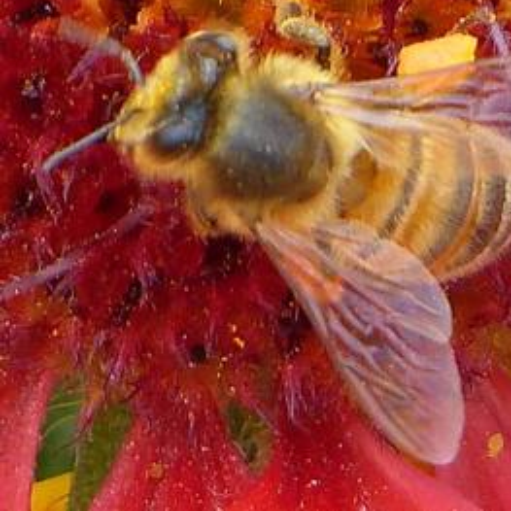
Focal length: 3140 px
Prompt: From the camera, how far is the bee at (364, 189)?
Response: Its depth is about 9.0 centimetres.

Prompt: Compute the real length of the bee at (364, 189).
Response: Looks like 1.1 centimetres.

